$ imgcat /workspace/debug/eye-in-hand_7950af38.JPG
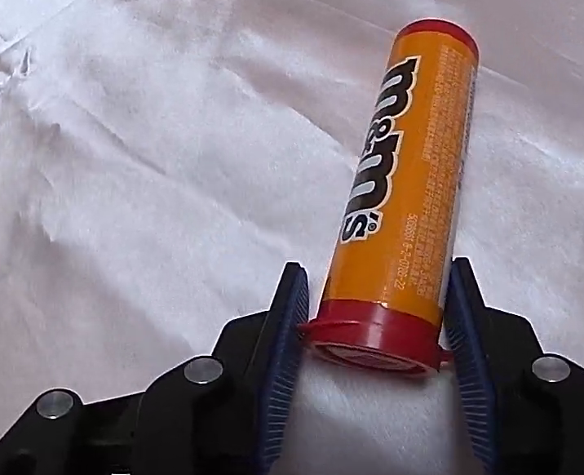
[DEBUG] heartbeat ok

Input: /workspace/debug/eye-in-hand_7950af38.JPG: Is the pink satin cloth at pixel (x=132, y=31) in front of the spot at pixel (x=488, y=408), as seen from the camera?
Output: No.
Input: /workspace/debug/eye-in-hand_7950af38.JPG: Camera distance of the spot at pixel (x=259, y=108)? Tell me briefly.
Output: About 16 centimeters.
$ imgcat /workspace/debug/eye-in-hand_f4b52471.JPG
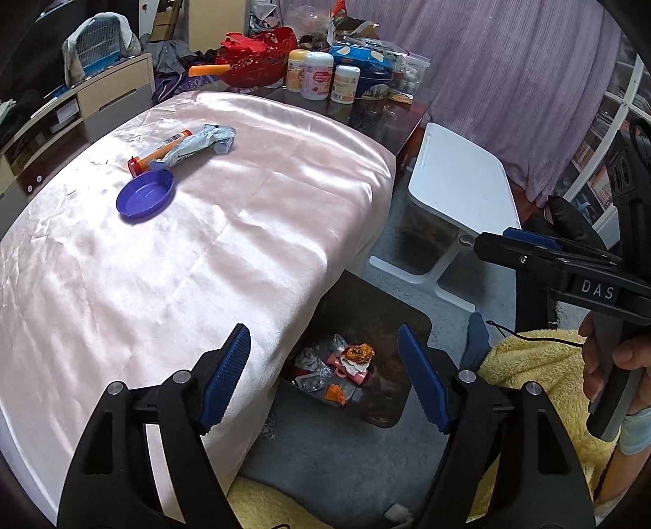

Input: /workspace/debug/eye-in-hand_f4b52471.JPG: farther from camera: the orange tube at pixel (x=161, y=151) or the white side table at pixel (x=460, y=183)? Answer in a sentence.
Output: The white side table is the more distant one.
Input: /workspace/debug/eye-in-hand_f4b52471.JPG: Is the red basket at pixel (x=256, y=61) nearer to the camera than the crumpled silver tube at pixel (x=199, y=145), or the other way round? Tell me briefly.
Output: The crumpled silver tube, by the look of it.
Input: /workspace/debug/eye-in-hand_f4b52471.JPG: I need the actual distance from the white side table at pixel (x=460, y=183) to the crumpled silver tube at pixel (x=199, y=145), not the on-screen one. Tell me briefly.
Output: Roughly 60 centimeters in a straight line.
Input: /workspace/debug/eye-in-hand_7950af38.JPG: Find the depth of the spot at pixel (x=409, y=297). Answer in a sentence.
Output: Its depth is about 10 centimeters.
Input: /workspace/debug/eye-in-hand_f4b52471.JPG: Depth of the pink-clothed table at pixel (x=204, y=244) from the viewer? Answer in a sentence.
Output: The depth is 20 centimeters.
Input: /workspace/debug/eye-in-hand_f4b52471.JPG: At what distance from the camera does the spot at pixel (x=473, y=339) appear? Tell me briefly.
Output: Maybe 58 centimeters.
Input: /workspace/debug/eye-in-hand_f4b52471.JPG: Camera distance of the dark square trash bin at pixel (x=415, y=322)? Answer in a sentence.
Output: That's 38 centimeters.
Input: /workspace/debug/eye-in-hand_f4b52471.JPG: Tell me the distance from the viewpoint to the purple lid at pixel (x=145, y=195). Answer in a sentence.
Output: It's roughly 23 centimeters from the lens.
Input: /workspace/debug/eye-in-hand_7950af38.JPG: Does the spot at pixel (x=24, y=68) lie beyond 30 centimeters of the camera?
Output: No.
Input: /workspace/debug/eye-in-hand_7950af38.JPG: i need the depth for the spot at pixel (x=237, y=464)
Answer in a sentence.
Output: I'd estimate 7 centimeters.
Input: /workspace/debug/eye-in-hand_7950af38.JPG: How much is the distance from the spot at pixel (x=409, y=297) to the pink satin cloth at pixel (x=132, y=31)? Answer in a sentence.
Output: I get 15 centimeters.
